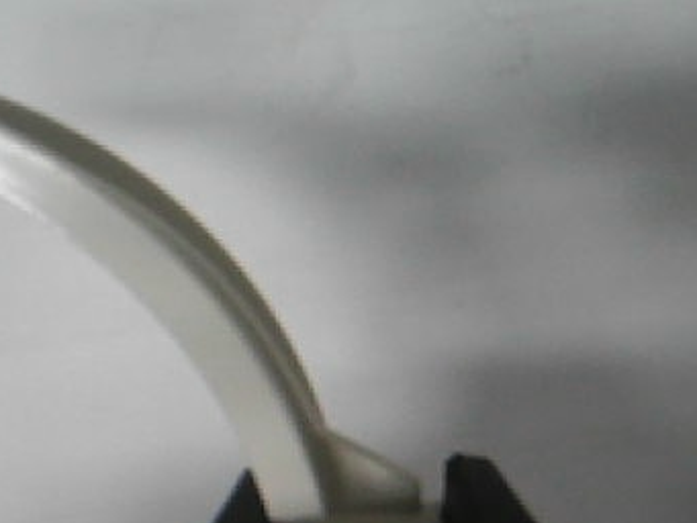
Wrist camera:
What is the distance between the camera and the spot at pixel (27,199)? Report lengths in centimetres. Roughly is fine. The camera is 9 centimetres from the spot at pixel (27,199).
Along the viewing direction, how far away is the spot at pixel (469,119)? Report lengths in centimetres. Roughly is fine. It's about 17 centimetres away.
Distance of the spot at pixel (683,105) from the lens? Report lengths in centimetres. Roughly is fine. The depth is 17 centimetres.
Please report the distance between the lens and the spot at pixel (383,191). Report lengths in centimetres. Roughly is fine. 18 centimetres.
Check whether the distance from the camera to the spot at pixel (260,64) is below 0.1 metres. no
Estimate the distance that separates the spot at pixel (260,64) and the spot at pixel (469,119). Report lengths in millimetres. Around 38 millimetres.
